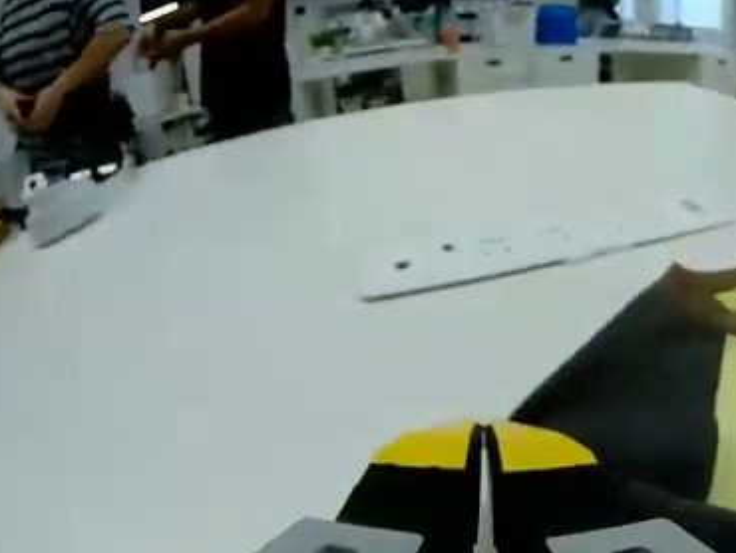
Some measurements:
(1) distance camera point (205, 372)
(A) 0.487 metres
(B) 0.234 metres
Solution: (B)
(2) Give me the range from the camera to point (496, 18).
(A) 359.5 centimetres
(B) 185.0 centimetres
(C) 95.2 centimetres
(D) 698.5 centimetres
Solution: (B)
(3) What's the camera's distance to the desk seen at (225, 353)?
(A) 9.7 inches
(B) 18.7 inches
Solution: (A)
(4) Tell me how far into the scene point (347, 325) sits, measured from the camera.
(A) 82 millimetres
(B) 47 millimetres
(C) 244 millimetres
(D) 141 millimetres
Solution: (C)
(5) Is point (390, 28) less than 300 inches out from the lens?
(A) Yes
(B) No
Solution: (A)
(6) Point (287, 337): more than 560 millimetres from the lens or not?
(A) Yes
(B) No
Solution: (B)
